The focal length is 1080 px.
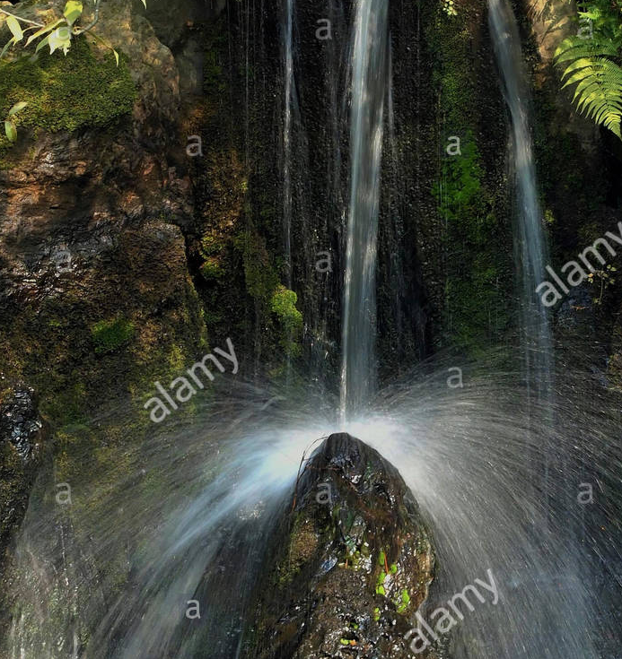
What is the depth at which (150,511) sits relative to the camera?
22.9 feet

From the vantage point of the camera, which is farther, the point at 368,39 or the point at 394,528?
the point at 368,39

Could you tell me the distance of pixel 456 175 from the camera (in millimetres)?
8413

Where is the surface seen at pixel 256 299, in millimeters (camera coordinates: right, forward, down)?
(-429, 8531, -234)

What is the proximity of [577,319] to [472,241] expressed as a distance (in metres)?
1.08

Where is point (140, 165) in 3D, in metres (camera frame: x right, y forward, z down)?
(-1.23, 7.95, -1.18)

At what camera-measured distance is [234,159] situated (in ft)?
28.6

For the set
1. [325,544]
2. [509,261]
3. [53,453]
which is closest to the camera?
[325,544]

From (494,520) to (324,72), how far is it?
384 centimetres

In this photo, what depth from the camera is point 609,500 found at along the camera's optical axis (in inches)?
266

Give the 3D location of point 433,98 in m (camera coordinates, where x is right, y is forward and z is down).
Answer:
(0.94, 8.51, -1.77)

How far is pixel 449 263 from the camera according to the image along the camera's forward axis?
27.4 ft

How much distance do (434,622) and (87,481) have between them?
2.71 meters

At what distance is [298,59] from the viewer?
8681 millimetres

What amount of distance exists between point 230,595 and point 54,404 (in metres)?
2.08

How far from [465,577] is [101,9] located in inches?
191

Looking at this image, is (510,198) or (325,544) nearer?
(325,544)

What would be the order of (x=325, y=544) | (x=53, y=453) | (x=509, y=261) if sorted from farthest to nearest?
1. (x=509, y=261)
2. (x=53, y=453)
3. (x=325, y=544)

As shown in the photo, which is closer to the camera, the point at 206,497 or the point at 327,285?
the point at 206,497

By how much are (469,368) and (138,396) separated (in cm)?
246

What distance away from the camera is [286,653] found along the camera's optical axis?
16.5 feet

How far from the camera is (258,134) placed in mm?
8702

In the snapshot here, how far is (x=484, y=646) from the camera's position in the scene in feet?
21.3
